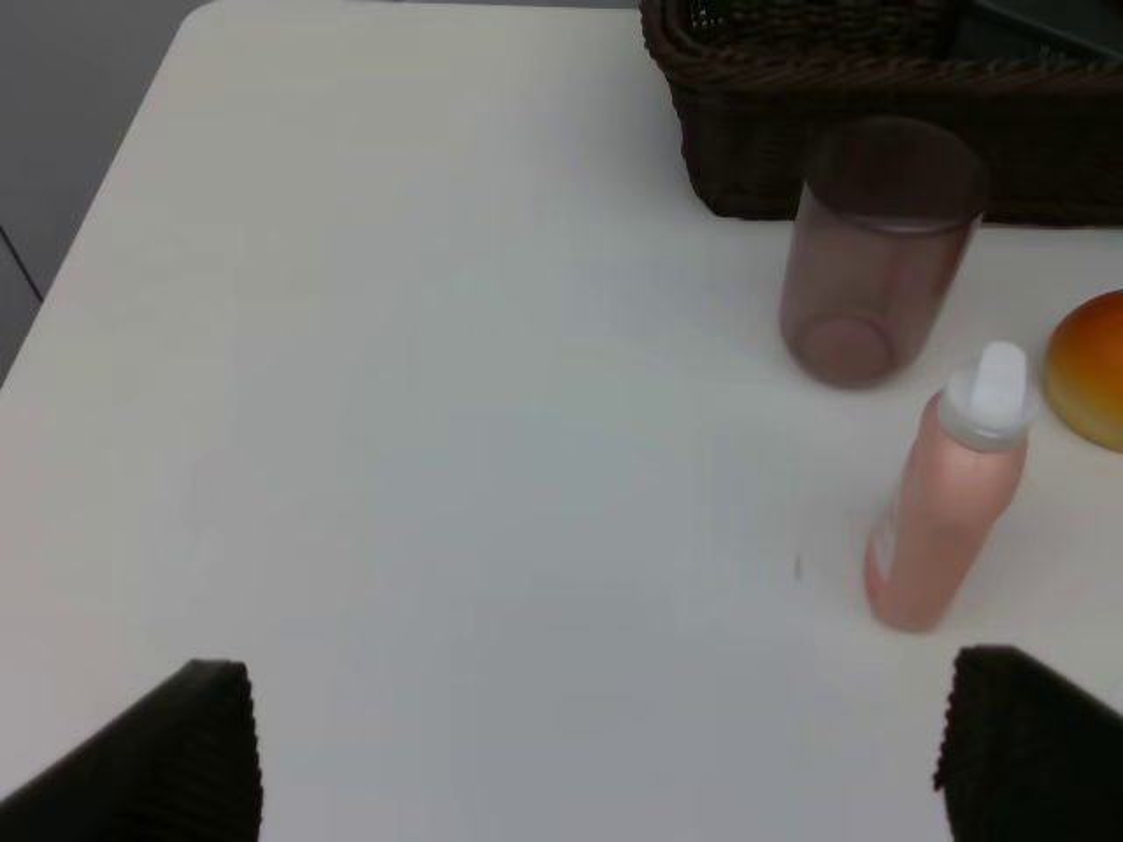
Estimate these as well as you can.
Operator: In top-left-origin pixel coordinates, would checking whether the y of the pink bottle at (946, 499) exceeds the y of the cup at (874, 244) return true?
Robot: yes
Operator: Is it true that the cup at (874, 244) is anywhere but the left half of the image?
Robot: yes
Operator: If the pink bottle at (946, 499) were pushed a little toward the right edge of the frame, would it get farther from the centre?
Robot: yes
